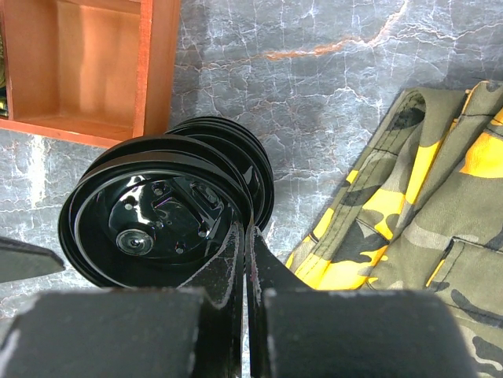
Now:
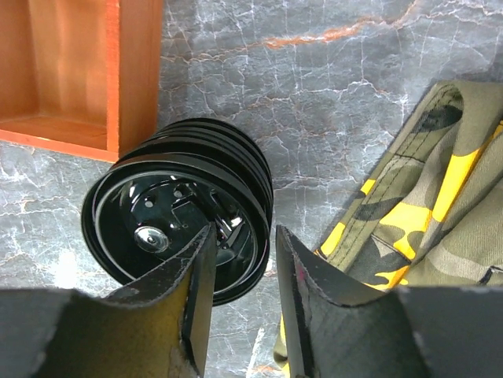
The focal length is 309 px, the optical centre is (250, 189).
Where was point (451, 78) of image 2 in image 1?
[415, 86]
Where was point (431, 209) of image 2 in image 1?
[404, 194]
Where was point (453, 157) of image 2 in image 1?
[420, 148]
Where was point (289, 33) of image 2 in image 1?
[286, 48]
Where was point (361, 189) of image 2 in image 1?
[347, 179]
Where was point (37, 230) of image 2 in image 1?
[46, 225]
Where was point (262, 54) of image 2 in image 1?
[263, 65]
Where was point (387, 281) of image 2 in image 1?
[370, 259]
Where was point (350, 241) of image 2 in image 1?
[339, 224]
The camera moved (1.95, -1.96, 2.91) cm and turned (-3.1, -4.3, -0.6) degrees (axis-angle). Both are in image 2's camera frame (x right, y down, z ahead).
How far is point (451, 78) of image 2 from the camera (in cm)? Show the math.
Match in image 1: (415, 86)
Lens distortion: small
With the camera's turn undone = (415, 86) rotated by (3.1, 4.3, 0.6) degrees = (451, 64)
Disparity in y = 64 − 78 = -14 px
Pixels from centre = 64 − 189 = -125 px
Depth = (focal length × move down − pixels from centre × move ahead) ÷ disparity = (309 × (-1.96) − (-125) × 2.91) ÷ (-14) = (-605.64 − (-363.75)) ÷ (-14) = -241.89 ÷ (-14) = 17.3 cm
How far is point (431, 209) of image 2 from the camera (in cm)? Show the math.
Match in image 1: (404, 194)
Lens distortion: small
With the camera's turn undone = (404, 194) rotated by (3.1, 4.3, 0.6) degrees = (434, 179)
Disparity in y = 179 − 209 = -30 px
Pixels from centre = 179 − 189 = -10 px
Depth = (focal length × move down − pixels from centre × move ahead) ÷ disparity = (309 × (-1.96) − (-10) × 2.91) ÷ (-30) = (-605.64 − (-29.1)) ÷ (-30) = -576.54 ÷ (-30) = 19.2 cm
